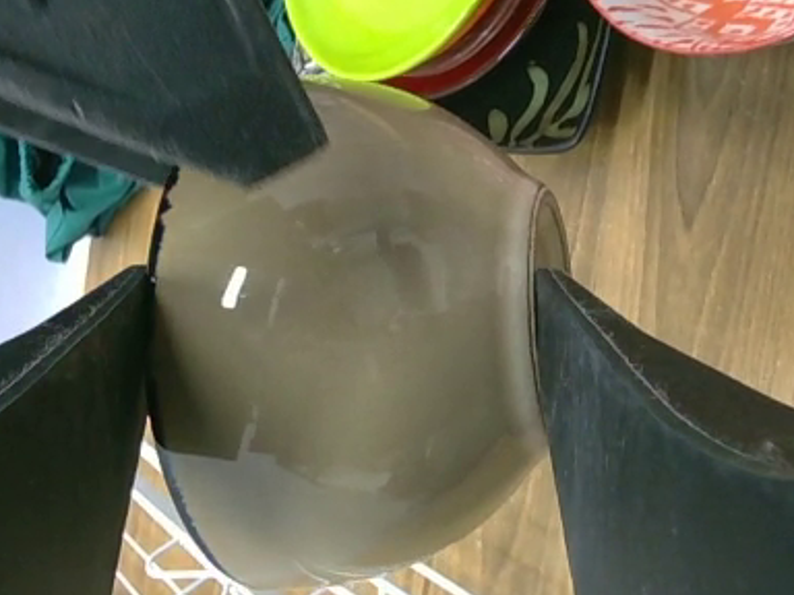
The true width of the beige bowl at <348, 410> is 0.062m.
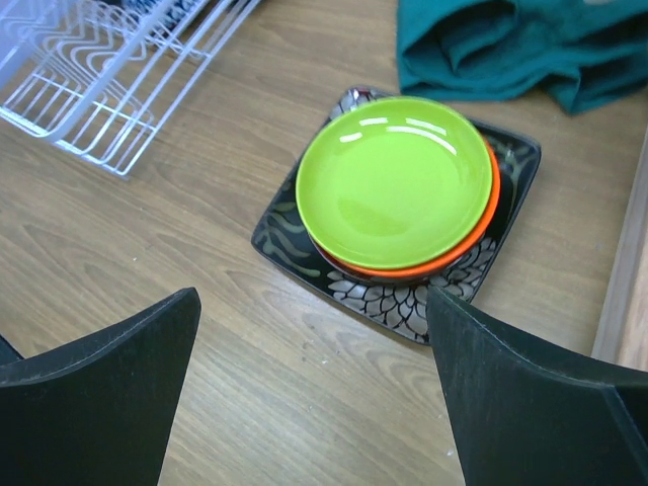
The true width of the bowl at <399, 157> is 0.150m.
